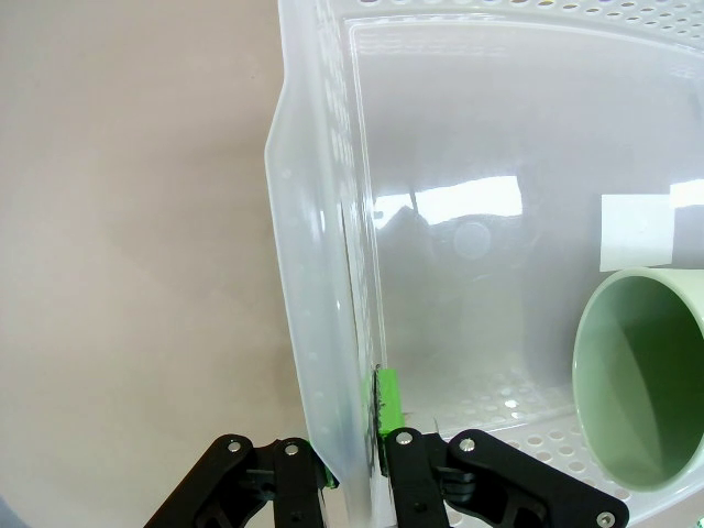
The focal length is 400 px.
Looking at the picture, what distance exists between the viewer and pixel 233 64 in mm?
149

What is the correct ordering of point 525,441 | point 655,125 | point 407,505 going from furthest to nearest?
point 525,441 > point 655,125 > point 407,505

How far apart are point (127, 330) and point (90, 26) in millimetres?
162

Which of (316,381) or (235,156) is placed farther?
(235,156)

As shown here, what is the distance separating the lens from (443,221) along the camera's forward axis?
160mm

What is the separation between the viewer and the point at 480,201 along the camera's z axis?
15.8 centimetres

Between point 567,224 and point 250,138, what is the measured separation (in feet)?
0.47

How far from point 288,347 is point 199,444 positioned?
89mm

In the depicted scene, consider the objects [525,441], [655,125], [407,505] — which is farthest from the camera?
[525,441]

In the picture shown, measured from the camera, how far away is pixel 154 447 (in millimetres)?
207

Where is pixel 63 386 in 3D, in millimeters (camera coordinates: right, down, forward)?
(-186, 75, 202)

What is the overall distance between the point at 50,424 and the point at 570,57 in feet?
1.25

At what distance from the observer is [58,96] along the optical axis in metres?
0.15

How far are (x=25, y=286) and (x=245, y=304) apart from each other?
151 millimetres

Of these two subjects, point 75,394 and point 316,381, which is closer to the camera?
point 316,381

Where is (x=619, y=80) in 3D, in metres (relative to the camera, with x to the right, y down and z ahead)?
(0.123, -0.087, 0.139)

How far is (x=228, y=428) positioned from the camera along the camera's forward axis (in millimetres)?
197

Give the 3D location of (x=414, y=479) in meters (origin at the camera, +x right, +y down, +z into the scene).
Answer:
(0.015, 0.049, 0.083)

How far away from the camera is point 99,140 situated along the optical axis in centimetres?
16.1

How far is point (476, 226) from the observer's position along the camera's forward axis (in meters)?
0.16

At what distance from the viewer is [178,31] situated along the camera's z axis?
0.477 ft

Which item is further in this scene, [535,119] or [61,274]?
[61,274]

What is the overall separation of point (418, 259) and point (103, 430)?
0.726 feet
